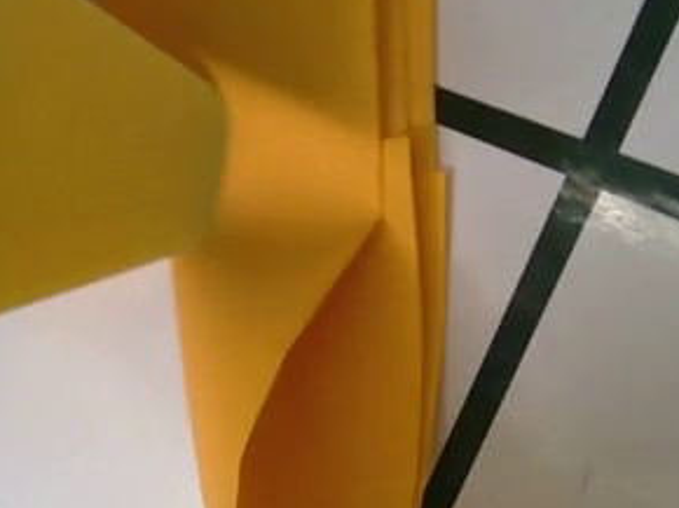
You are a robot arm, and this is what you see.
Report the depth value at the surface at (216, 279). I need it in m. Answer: approximately 0.120 meters
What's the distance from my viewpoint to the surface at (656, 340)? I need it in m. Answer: approximately 0.097 meters
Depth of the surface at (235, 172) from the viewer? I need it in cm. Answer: approximately 11.9 centimeters
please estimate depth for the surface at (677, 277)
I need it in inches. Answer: approximately 3.8 inches
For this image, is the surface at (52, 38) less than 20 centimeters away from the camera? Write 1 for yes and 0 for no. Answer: 1
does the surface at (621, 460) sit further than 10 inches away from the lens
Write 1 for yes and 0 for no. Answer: 0
